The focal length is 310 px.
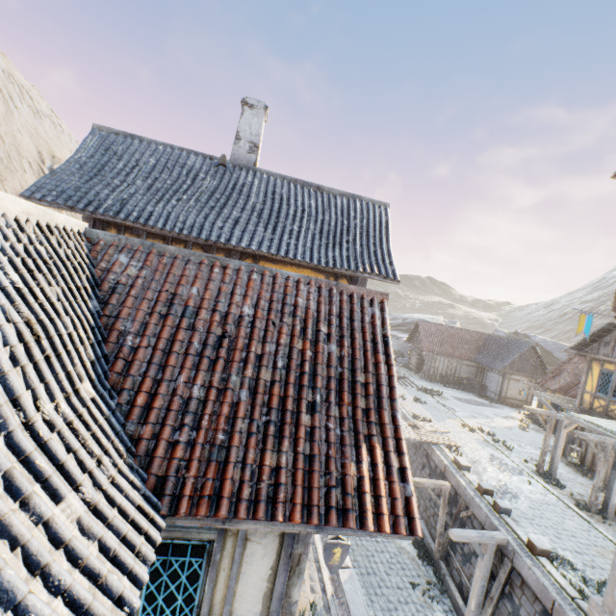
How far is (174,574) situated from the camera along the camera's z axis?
3805 millimetres

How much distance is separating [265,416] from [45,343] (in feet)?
8.61

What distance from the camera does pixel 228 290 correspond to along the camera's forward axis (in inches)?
209

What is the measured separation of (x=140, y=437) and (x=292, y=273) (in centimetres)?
349

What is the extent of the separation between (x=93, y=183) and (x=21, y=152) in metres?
69.0

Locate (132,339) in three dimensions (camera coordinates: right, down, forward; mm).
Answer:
(-2502, 446, 4387)

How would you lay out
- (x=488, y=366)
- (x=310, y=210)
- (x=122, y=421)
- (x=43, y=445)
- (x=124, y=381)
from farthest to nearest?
1. (x=488, y=366)
2. (x=310, y=210)
3. (x=124, y=381)
4. (x=122, y=421)
5. (x=43, y=445)

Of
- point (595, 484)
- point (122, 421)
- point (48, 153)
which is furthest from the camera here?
point (48, 153)

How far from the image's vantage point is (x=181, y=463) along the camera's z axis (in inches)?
144

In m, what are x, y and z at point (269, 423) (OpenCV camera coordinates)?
(-0.51, 1.57, 4.17)

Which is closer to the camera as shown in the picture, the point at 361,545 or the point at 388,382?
the point at 388,382

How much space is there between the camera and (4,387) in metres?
2.52

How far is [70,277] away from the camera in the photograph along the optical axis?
13.7 feet

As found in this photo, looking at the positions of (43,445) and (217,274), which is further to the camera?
(217,274)

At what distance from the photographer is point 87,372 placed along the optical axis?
3.63 m

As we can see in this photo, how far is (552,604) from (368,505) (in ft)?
26.0

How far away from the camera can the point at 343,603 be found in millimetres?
6266

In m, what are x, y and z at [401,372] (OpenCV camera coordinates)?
(10.15, 7.03, 33.31)

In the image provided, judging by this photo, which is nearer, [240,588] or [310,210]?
[240,588]

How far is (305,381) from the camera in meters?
4.67

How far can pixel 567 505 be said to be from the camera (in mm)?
12102

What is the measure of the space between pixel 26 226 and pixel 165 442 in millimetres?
3133

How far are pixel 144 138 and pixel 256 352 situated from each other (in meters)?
9.40
